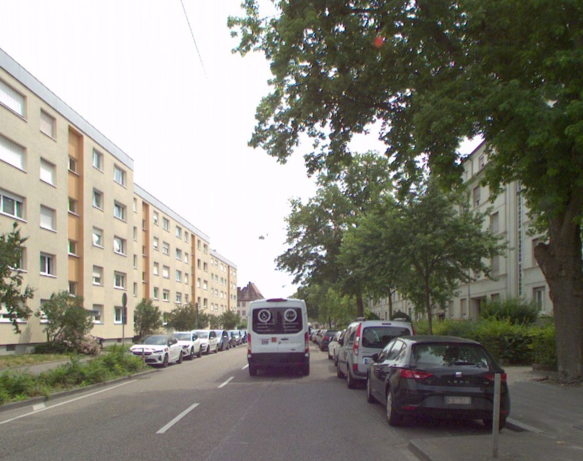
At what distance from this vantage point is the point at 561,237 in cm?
1257

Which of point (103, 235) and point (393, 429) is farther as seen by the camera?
point (103, 235)

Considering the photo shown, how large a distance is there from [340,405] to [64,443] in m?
5.18

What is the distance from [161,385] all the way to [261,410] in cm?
584

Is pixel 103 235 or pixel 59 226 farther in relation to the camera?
pixel 103 235

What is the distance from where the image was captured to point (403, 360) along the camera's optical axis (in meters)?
7.45

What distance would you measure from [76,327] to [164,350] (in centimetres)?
864

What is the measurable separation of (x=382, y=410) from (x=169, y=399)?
4625mm

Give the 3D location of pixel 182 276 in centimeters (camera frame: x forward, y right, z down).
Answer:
(6382, -1462, 598)

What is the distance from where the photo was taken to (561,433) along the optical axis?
6.63 m

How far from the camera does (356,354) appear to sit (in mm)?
12342

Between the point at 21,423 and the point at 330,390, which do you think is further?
the point at 330,390

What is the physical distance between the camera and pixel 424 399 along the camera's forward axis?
7.10m

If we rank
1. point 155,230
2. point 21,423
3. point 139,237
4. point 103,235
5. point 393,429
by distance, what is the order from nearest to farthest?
point 393,429, point 21,423, point 103,235, point 139,237, point 155,230

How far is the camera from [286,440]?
614 cm

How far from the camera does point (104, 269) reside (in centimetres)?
3589

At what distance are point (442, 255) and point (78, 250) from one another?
2329 cm

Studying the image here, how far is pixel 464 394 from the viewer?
7.06 m

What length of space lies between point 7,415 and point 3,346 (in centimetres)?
1815

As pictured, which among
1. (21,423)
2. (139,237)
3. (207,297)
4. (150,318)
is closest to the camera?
(21,423)

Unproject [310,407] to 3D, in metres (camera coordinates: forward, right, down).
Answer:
(8.86, 0.32, 3.25)

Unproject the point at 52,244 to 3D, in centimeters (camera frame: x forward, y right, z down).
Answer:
(2920, -1462, 81)

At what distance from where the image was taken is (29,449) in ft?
18.9
